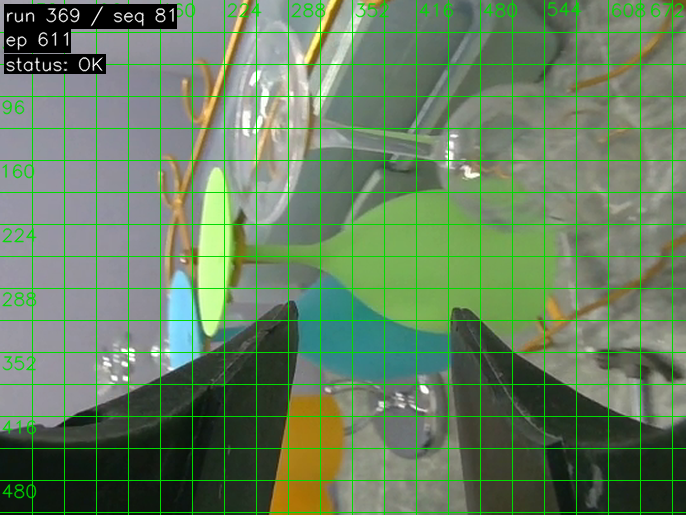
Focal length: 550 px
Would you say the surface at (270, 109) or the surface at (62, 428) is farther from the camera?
The surface at (270, 109).
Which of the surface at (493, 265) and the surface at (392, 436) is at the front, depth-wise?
The surface at (493, 265).
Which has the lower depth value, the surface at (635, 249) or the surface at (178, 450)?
The surface at (178, 450).
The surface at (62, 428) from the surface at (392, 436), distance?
Approx. 68 centimeters.
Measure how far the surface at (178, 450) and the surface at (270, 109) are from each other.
Approx. 14 centimeters.
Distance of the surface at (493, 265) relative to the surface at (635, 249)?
Approx. 23 centimeters.
